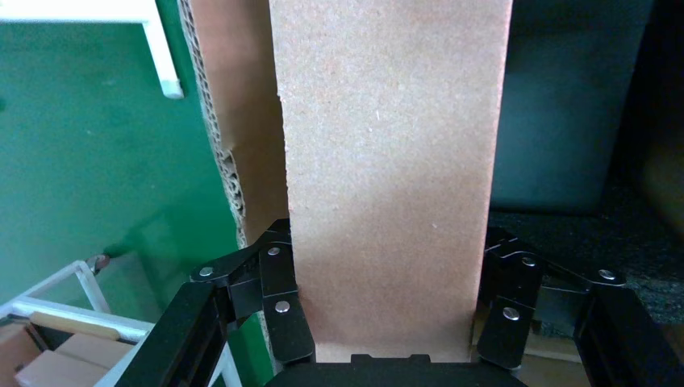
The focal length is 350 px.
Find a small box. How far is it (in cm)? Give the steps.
Location: (391, 153)
Edge pixels: (287, 181), (491, 181)
Span in pixels = 491 - 287 = 204 px
True span ≈ 5.8 cm
Distance from the camera = focal length · true span / span in pixels = 350 · 5.8 / 204 = 10.0 cm
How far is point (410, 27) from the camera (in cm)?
8.8
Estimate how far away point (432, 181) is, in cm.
10.0
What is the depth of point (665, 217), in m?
0.302
